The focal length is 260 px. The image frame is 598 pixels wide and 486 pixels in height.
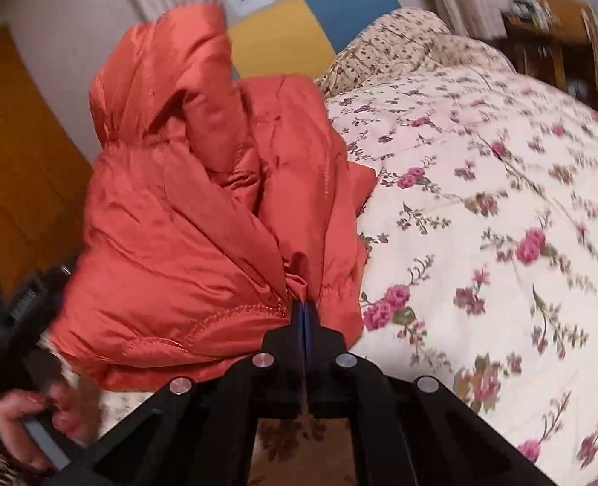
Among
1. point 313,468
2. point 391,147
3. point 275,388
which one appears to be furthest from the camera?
point 391,147

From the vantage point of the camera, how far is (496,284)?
110 millimetres

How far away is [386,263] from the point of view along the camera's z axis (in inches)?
6.13

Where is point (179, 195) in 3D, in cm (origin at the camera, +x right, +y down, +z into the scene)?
(-6.2, -2.4, 12.5)

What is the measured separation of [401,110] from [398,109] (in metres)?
0.012

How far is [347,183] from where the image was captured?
6.63 inches

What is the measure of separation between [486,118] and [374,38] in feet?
2.764

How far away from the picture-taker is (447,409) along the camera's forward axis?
51 millimetres

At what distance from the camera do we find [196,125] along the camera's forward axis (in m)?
0.131

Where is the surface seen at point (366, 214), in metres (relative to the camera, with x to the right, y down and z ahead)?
(0.051, -0.022, 0.195)

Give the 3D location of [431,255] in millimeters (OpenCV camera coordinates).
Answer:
(80, 7, 144)

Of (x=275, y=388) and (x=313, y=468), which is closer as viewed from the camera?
(x=275, y=388)

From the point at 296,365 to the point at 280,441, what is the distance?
69 millimetres

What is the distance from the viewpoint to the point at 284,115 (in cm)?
16.5

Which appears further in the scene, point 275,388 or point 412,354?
point 412,354

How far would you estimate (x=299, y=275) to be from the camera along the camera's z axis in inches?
5.07

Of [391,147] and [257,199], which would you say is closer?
[257,199]

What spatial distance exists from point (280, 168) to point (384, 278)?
0.089 meters

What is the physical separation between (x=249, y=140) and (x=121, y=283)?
110mm

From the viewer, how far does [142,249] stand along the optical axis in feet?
0.390

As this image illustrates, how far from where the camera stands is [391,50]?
0.755 m

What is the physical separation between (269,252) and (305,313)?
0.113 ft

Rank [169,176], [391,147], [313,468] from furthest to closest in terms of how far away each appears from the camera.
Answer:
[391,147] > [169,176] > [313,468]
